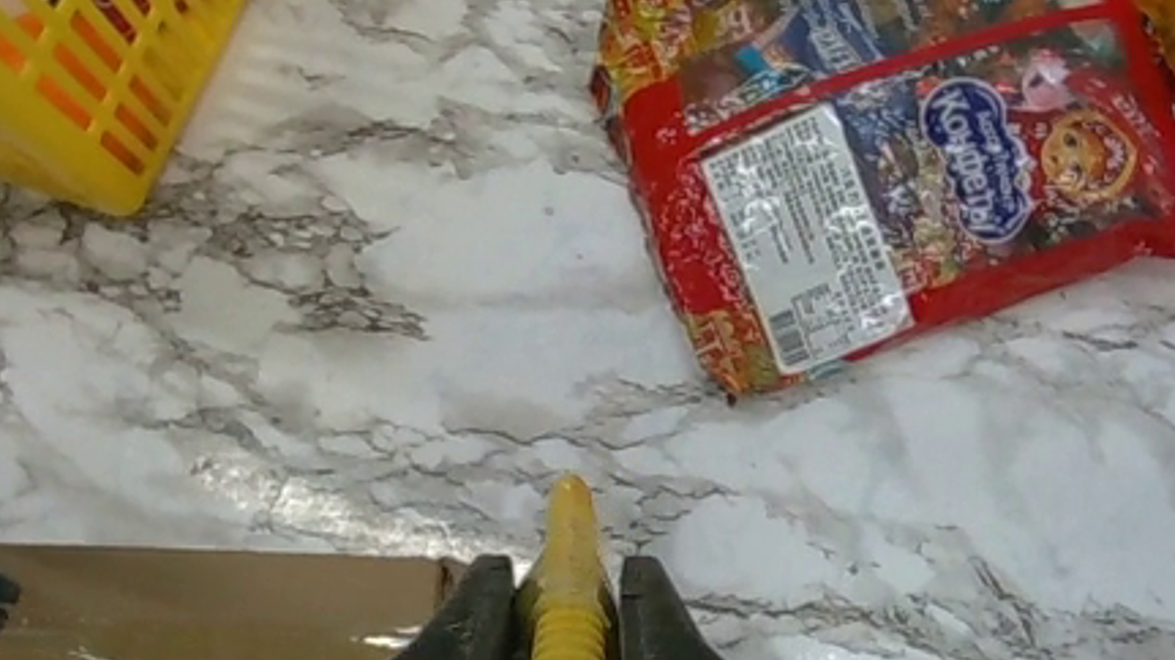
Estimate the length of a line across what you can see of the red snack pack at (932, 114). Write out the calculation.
Actual size ≈ 22.4 cm
Edges: (641, 208), (1153, 44)
Apparent size = √((1153 - 641)² + (208 - 44)²) = 538 px
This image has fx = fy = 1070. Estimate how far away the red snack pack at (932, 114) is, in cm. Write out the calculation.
Depth = focal length × actual size / apparent size = 1070 × 22.4 / 538 = 44.6 cm
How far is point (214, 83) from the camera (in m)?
0.538
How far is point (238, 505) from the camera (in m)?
0.478
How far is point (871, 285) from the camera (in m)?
0.445
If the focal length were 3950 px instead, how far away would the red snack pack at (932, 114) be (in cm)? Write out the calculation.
Depth = focal length × actual size / apparent size = 3950 × 22.4 / 538 = 164.5 cm
